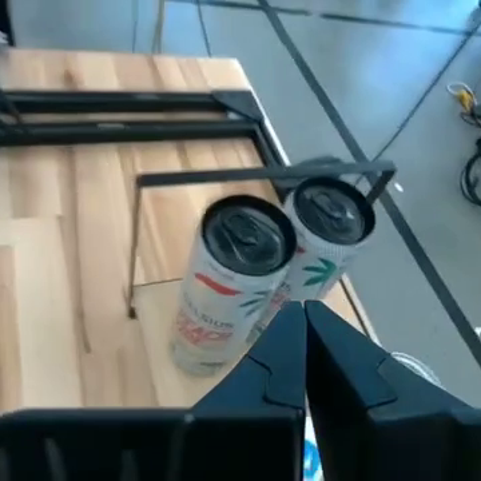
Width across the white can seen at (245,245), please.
About 4.9 cm.
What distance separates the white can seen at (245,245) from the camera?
About 23.4 cm.
